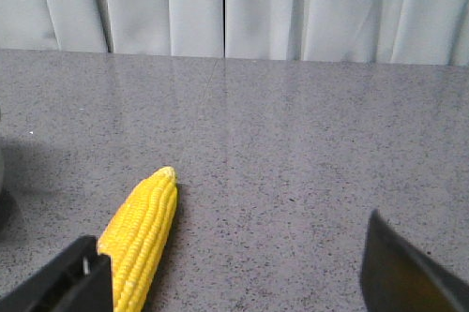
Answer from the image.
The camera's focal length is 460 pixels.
* **L/R offset to the corn seen at (135, 236):** 7.2cm left
* **fingertip plane to the corn seen at (135, 236):** 20.2cm
